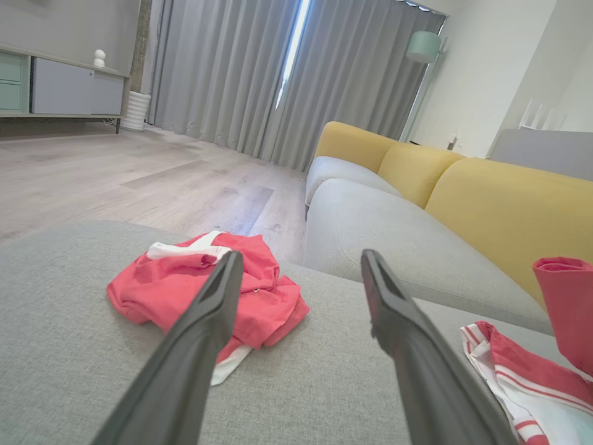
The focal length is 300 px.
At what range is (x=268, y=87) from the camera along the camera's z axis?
3479 mm

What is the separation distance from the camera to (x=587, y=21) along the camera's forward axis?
1.537 metres

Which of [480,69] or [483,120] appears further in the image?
[480,69]

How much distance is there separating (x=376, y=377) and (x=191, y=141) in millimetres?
3498

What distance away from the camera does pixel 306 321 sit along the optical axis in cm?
31.3

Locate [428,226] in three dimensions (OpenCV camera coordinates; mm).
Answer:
(473, 15, 1071)

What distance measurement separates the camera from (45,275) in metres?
0.283

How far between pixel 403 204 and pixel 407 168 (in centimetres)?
78.9

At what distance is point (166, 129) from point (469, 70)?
3165mm

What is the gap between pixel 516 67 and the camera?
172.6 centimetres

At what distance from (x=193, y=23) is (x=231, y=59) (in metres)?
0.537

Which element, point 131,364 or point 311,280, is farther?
point 311,280

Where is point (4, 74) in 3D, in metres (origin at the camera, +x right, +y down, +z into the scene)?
(-1.503, -0.765, 1.514)

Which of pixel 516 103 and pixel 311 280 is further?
pixel 516 103

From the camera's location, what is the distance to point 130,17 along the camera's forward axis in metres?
2.777

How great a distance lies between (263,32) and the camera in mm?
3324

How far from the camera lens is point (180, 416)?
0.056 meters
